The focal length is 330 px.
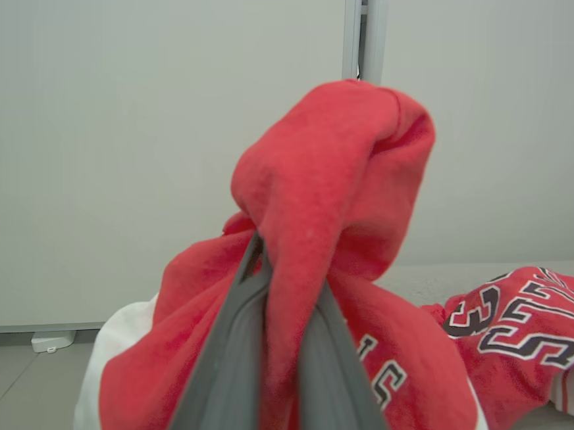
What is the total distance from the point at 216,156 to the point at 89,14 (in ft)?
1.068

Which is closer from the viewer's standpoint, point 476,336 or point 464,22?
point 476,336

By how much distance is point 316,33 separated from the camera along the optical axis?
596 millimetres

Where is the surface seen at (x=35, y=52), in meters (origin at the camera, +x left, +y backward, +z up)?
(0.455, -0.561, 0.294)

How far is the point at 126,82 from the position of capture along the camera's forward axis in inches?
23.44

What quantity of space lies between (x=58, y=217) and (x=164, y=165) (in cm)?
26.3

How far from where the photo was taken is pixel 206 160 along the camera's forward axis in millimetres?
663

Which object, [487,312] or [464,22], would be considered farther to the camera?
[464,22]

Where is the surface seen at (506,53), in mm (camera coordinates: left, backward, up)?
(-427, -622, 315)

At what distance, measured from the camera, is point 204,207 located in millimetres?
700

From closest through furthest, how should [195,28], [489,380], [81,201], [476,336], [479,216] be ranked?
[489,380] < [476,336] < [195,28] < [81,201] < [479,216]

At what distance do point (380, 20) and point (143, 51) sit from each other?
0.438 m

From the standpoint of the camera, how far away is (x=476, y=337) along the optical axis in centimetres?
25.9

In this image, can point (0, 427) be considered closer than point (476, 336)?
No

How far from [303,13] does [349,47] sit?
104mm

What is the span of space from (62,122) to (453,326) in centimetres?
72.6

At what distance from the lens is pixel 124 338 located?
14.5 centimetres

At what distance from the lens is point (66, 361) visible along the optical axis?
2.500 ft

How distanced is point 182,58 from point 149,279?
1.606 ft

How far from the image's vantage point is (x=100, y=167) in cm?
64.7

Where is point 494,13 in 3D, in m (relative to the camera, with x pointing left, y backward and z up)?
(-0.387, -0.594, 0.377)

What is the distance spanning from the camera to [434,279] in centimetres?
45.2

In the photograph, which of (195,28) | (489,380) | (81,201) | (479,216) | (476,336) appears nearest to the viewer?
(489,380)
